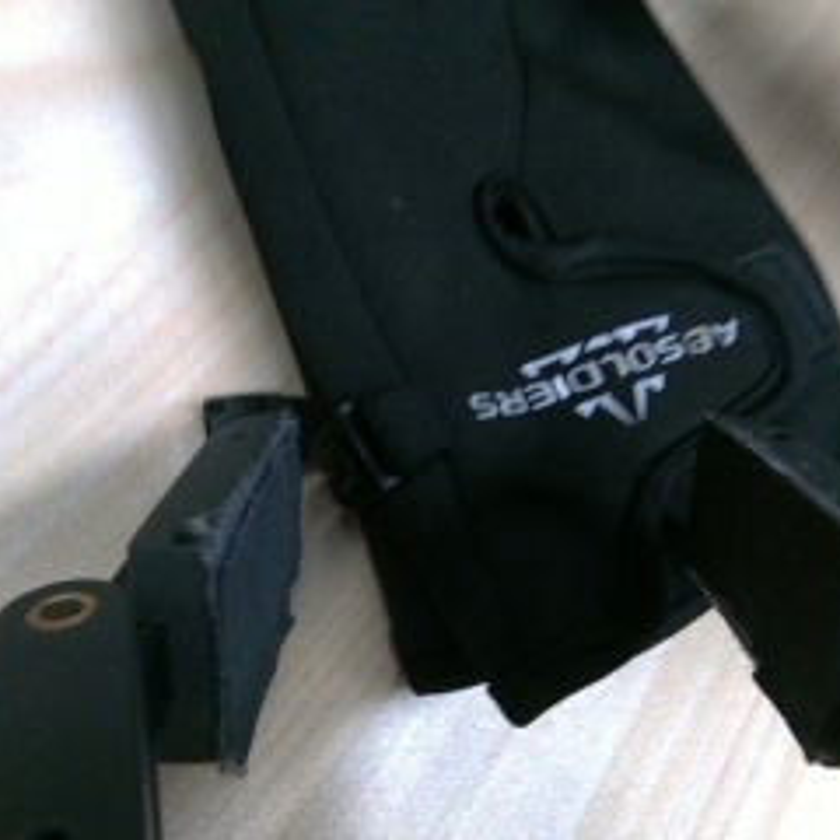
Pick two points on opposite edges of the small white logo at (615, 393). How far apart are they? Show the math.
Physical span ≈ 1.5 cm
Edge pixels: (593, 336), (627, 424)
Apparent span = √((627 - 593)² + (424 - 336)²) = 94 px
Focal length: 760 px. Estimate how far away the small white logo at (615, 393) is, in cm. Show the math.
Distance from the camera = focal length × physical span / apparent span = 760 × 1.5 / 94 = 12.1 cm
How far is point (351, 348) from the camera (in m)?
0.10
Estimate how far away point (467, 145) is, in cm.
12.7
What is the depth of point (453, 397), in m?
0.10
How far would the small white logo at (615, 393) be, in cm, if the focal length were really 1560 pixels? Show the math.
Distance from the camera = focal length × physical span / apparent span = 1560 × 1.5 / 94 = 24.9 cm
